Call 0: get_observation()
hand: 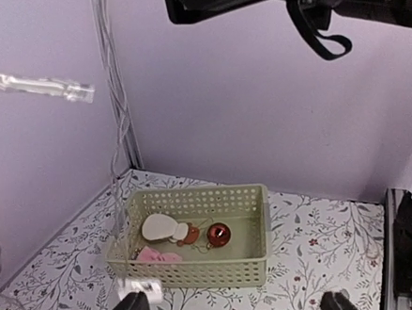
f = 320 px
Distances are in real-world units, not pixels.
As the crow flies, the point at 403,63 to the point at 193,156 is 0.588 m.
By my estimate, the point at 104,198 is 0.827 m from the camera.
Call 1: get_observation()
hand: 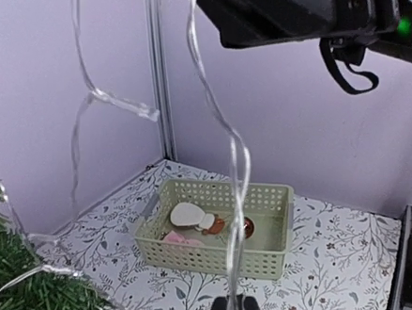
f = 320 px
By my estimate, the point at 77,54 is 0.689 m from the camera.
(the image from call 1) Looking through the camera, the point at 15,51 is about 0.555 m away.
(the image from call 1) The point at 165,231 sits 0.690 m from the camera.
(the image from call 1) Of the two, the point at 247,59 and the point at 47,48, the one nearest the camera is the point at 47,48.
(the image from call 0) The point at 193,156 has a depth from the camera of 0.897 m.
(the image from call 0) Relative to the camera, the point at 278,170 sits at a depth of 0.800 m.
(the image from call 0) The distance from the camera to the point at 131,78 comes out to 0.856 m.
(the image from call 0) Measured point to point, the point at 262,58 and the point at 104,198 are 0.536 m apart.
